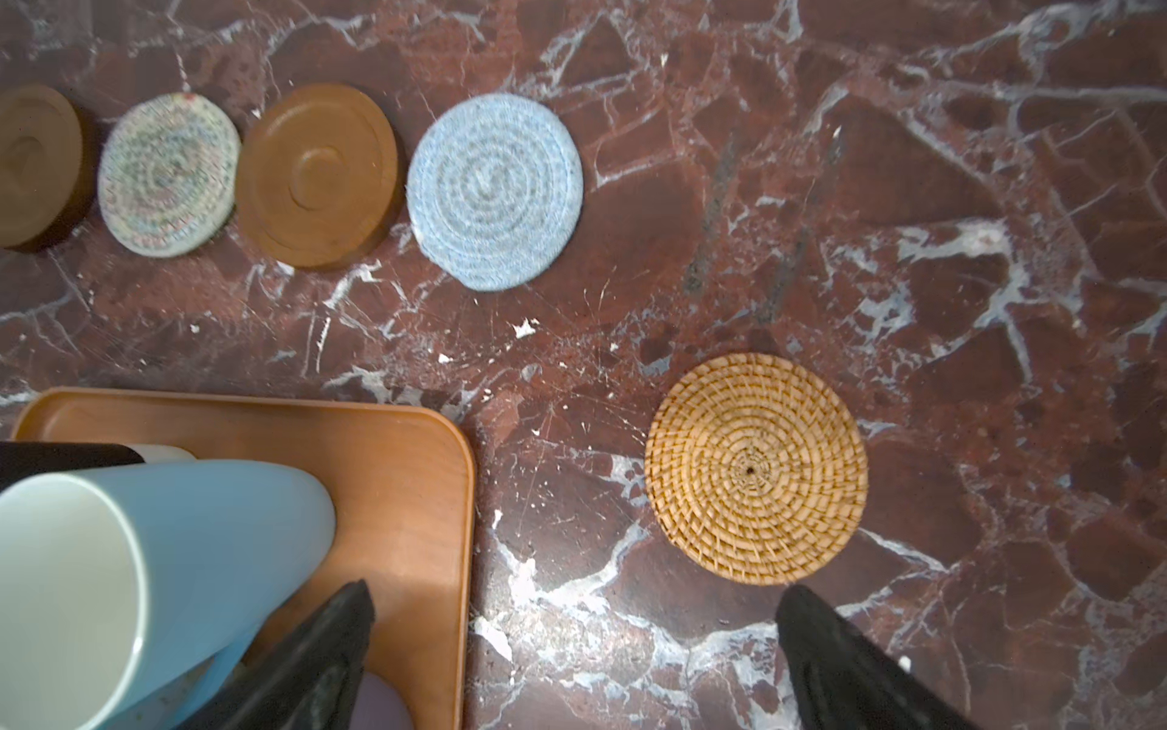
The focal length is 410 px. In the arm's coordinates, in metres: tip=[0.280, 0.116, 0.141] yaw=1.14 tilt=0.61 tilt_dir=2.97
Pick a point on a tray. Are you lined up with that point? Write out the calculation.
Tray: pixel (411, 505)
Spot straight below the gripper: (606, 499)
Offset right in the image ≈ -0.108 m
Offset up in the image ≈ -0.005 m
Image right, in the arm's axes = (cos(yaw), sin(yaw)) = (cos(1.14), sin(1.14)) = (0.418, 0.909)
Image up, in the arm's axes = (-sin(yaw), cos(yaw)) = (-0.909, 0.418)
Move = offset right × image right + offset up × image up = -0.108 × (0.418, 0.909) + (-0.005) × (-0.909, 0.418) = (-0.041, -0.100) m
Target = tip + move = (0.280, 0.116) + (-0.041, -0.100) = (0.239, 0.016) m
Distance to move = √((-0.041)² + (-0.100)²) = 0.108 m
Lined up (within 0.02 m)? 0.108 ≥ 0.02, so no
